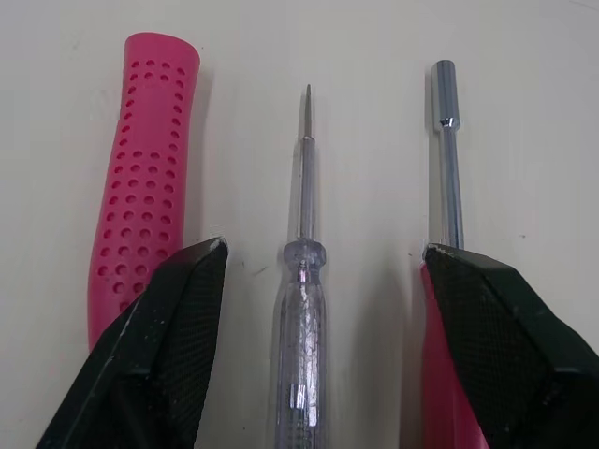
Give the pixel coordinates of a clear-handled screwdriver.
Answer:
[305, 187]

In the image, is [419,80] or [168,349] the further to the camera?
[419,80]

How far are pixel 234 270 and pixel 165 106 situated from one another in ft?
0.177

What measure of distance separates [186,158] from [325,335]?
6.7 centimetres

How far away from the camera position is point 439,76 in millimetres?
143

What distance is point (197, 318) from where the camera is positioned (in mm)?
77

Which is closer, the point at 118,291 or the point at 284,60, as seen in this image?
the point at 118,291

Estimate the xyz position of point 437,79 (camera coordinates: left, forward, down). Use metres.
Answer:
(-0.054, 0.143, -0.058)

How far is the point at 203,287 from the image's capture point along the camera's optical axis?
0.084 meters

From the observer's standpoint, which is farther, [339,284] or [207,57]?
[207,57]

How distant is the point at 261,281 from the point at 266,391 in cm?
3.0

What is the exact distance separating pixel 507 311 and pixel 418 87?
107mm

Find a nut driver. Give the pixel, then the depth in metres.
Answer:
[448, 159], 0.130 metres

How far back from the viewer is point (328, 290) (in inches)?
4.31

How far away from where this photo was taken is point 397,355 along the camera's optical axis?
10.5 cm

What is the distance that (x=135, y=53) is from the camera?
112 millimetres

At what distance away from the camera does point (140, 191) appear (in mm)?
97

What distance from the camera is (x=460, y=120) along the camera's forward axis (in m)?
0.141

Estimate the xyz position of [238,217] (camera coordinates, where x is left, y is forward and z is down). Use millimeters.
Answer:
(19, 113, -3)
